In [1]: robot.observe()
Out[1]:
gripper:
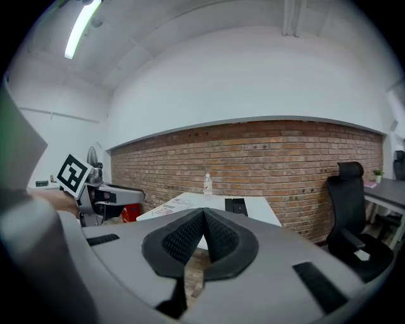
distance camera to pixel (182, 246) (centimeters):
6.6
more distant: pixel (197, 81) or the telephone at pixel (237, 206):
pixel (197, 81)
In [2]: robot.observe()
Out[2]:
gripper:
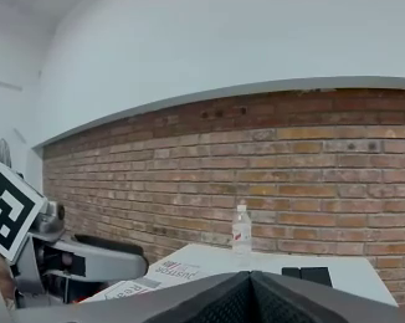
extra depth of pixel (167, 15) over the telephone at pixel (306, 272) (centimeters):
59.6
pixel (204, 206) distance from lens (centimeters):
89.4
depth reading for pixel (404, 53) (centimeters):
38.1
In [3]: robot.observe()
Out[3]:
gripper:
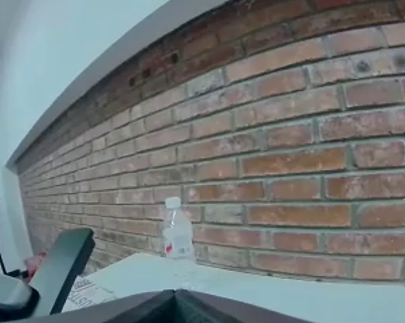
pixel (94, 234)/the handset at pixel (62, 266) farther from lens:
pixel (94, 234)
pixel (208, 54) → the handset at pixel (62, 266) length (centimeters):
57.7
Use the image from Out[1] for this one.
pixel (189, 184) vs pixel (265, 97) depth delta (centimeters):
40.4
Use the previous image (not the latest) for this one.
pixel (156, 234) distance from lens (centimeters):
104.5
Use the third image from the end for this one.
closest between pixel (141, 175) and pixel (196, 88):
pixel (196, 88)
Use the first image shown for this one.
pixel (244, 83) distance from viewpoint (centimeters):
68.7
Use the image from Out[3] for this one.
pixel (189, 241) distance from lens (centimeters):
41.3
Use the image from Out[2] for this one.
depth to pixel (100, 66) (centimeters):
123.7
